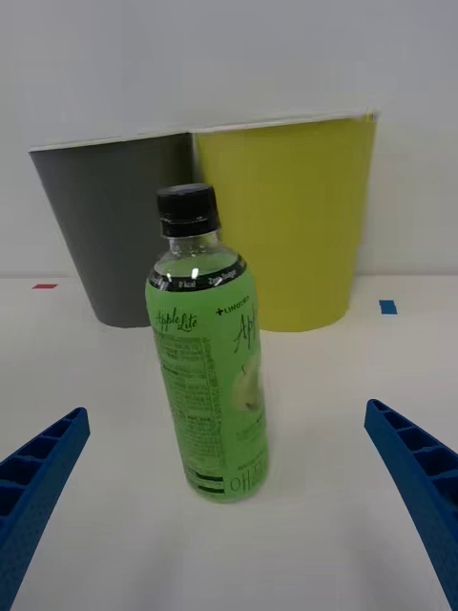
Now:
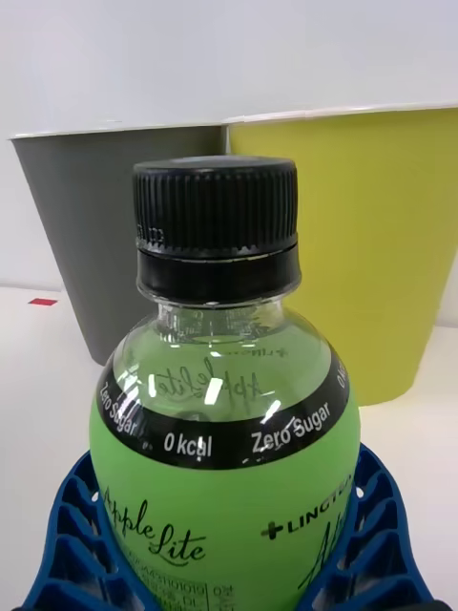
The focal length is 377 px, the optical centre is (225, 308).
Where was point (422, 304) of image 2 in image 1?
[340, 250]
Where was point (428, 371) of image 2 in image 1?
[357, 305]
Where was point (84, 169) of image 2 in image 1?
[89, 171]
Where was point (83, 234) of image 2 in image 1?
[90, 220]
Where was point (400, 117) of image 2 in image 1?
[303, 125]
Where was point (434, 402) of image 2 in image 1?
[359, 323]
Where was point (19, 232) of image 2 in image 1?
[18, 228]
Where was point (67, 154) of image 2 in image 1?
[75, 161]
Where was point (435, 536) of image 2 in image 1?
[349, 394]
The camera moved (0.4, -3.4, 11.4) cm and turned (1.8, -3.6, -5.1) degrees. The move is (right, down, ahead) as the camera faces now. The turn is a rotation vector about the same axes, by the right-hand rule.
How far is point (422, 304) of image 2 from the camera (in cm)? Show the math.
In image 1: (340, 250)
Lens distortion: small
Without the rotation = (340, 250) rotated by (-1.8, 3.6, 5.1) degrees = (370, 273)
Shift in x = 370 − 422 = -52 px
Pixels from centre = 370 − 225 = 145 px
Depth = (focal length × move right − pixels from centre × move ahead) ÷ shift = (377 × 0.4 − 145 × 11.4) ÷ (-52) = (150.8 − 1653) ÷ (-52) = -1502.2 ÷ (-52) = 28.9 cm
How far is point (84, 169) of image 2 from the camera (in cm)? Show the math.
In image 1: (89, 171)
Lens distortion: small
Without the rotation = (89, 171) rotated by (-1.8, 3.6, 5.1) degrees = (128, 177)
Shift in x = 128 − 84 = 44 px
Pixels from centre = 128 − 225 = -97 px
Depth = (focal length × move right − pixels from centre × move ahead) ÷ shift = (377 × 0.4 − (-97) × 11.4) ÷ 44 = (150.8 − (-1105.8)) ÷ 44 = 1256.6 ÷ 44 = 28.6 cm
